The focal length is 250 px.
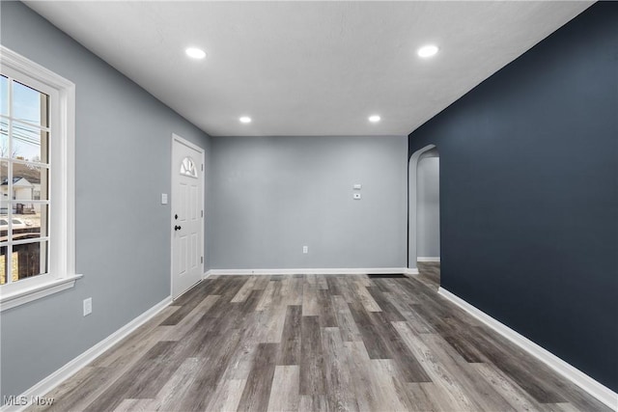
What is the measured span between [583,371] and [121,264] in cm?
358

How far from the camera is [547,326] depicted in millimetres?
1888

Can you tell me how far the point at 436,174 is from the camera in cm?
546

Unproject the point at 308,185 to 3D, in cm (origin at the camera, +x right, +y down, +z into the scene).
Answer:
(-1, -35, 438)

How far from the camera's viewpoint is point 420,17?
162 cm

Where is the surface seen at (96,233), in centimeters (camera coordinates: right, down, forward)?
(-169, 22, 201)

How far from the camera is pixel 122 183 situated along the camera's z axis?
7.50ft

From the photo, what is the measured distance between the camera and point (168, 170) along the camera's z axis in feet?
10.1

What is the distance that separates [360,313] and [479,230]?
5.03 ft

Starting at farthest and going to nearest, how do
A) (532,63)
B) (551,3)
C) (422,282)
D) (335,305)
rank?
(422,282), (335,305), (532,63), (551,3)

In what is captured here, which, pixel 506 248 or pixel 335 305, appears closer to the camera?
pixel 506 248

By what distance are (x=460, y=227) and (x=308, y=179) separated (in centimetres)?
237

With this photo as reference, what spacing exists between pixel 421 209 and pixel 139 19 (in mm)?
5342

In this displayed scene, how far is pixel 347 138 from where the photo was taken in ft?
14.4

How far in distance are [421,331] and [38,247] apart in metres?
3.06

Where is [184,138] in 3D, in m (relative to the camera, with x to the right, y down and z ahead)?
(-1.70, -0.92, 3.46)

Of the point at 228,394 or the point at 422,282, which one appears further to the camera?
the point at 422,282

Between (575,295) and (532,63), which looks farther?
(532,63)

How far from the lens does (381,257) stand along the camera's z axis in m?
4.39

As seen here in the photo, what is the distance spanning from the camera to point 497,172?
7.88 ft

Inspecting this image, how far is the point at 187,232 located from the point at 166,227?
58 cm

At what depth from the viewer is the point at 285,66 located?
7.13 feet

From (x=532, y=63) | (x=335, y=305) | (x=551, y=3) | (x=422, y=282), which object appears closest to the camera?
(x=551, y=3)
